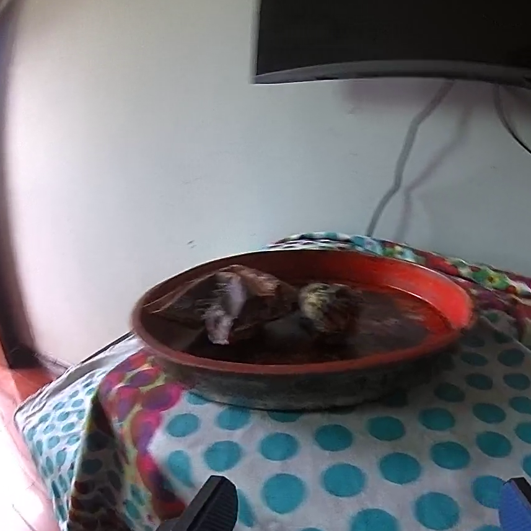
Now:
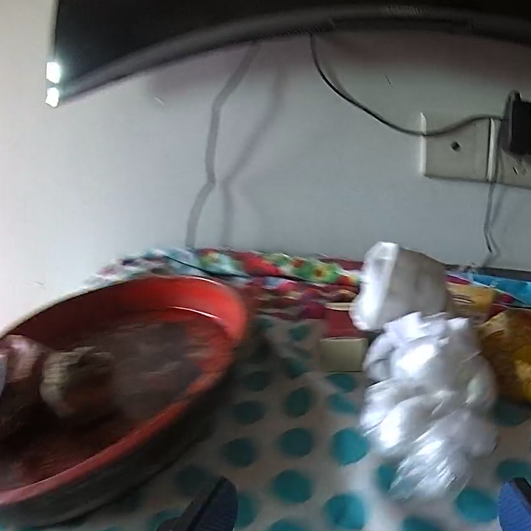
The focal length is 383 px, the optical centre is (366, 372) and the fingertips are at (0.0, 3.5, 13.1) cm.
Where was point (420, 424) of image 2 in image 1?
out of view
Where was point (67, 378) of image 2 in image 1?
[326, 303]
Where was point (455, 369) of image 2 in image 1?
out of view
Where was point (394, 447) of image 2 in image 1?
out of view
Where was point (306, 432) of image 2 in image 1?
[523, 375]
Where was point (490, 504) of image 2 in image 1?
out of view
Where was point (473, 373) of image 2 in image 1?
out of view
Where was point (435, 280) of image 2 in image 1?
out of view
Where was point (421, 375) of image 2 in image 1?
out of view
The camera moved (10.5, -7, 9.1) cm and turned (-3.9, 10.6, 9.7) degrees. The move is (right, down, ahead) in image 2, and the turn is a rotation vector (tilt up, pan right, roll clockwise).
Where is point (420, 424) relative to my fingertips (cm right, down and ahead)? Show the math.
Match in image 1: out of view, so can't triangulate
Estimated depth ≈ 18.8 cm
Right of the camera = (x - centre x) * depth / focal length = (420 - 366) * 18.8 / 383 = 2.7 cm
Down from the camera = (y - centre y) * depth / focal length = (424 - 372) * 18.8 / 383 = 2.6 cm
Offset = (right, down, depth) - fingertips = (2.7, 2.6, 18.8) - (0.0, 3.5, 13.1) = (2.7, -0.9, 5.7) cm
Between the fingers? no
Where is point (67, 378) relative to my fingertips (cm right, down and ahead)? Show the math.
Match in image 1: (326, 303)
Lens distortion: too large to triangulate
Estimated depth ≈ 19.6 cm
Right of the camera ≈ -19.8 cm
Down from the camera ≈ 0.4 cm
Offset = (right, down, depth) - fingertips = (-19.8, 0.4, 19.6) - (0.0, 3.5, 13.1) = (-19.8, -3.1, 6.5) cm
Between the fingers? no
